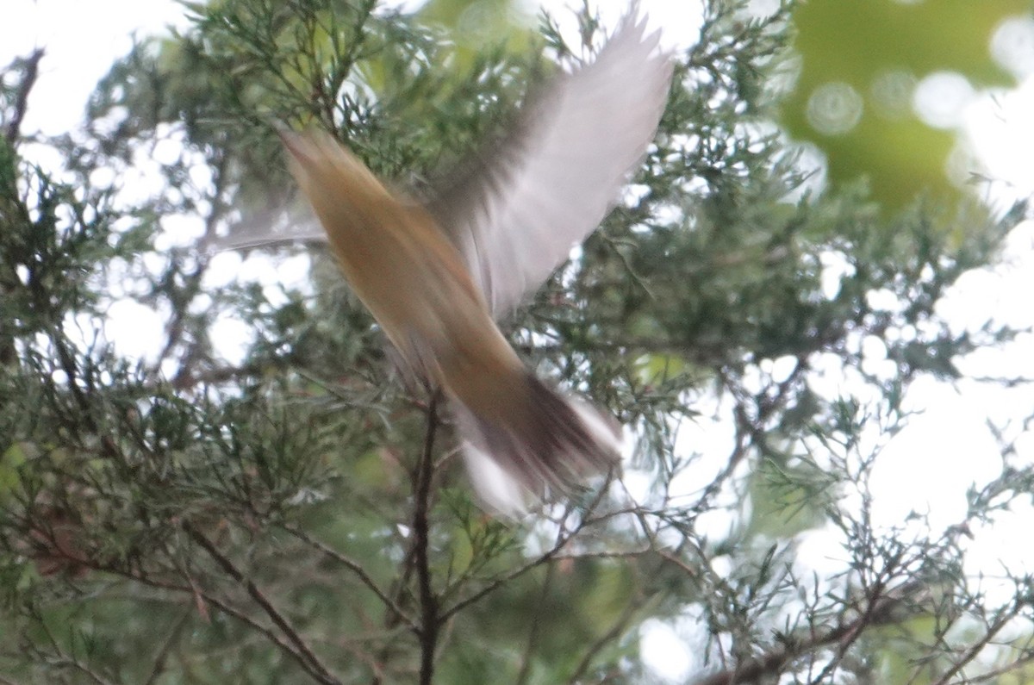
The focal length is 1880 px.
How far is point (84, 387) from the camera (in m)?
0.742
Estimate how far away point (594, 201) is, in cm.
75.3
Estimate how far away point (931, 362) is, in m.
0.871
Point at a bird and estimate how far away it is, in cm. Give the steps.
Position in the image: (498, 260)
Edge pixels: (477, 495), (626, 15)
Size in the image = √((626 − 477)² + (495 − 15)²) = 503 px
True size ≈ 20.9 cm
Distance from the camera = focal length × true size ÷ size in the image = 1880 × 20.9 ÷ 503 = 78.1 cm
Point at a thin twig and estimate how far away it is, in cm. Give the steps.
Position in the image: (357, 571)
Edge pixels: (286, 525), (415, 623)
Size in the image = √((415 − 286)² + (623 − 525)²) = 162 px
True size ≈ 6.2 cm
Distance from the camera = focal length × true size ÷ size in the image = 1880 × 6.2 ÷ 162 = 72.0 cm
